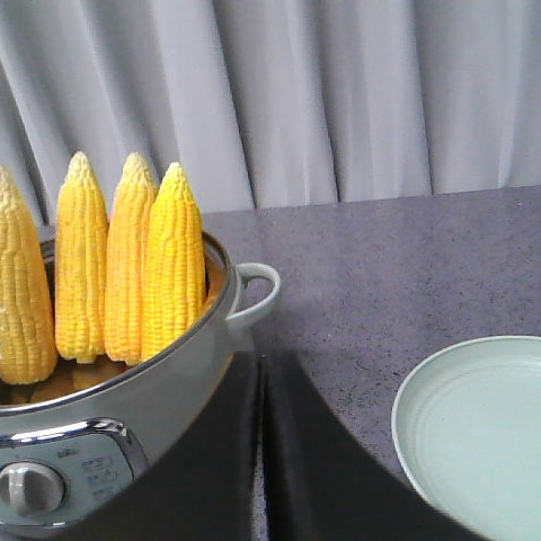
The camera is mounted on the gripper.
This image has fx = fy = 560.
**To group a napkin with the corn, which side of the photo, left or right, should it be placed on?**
Left

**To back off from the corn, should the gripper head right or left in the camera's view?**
Right

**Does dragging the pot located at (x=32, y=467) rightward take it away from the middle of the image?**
No

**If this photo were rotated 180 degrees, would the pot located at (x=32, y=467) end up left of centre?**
No

